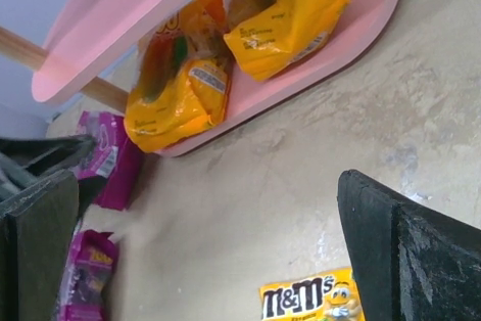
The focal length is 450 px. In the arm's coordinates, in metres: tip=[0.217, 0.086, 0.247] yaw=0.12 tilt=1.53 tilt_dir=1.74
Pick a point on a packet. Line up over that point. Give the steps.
Packet: at (310, 306)
Going straight down, the gripper lands at: (471, 305)
Gap right in the image: about -0.110 m
Gap up in the image: about 0.015 m
Image right, in the arm's axes = (cos(yaw), sin(yaw)) = (cos(0.12), sin(0.12)) = (0.993, 0.120)
Image up, in the arm's axes = (-sin(yaw), cos(yaw)) = (-0.120, 0.993)
Move = gap right * image right + gap up * image up = -0.110 * (0.993, 0.120) + 0.015 * (-0.120, 0.993) = (-0.111, 0.002) m
New position = tip + move = (0.217, 0.086) + (-0.111, 0.002) = (0.106, 0.088) m
Distance to move = sqrt((-0.111)^2 + 0.002^2) = 0.111 m
Lined up to begin with (within 0.02 m)? 0.111 >= 0.02, so no
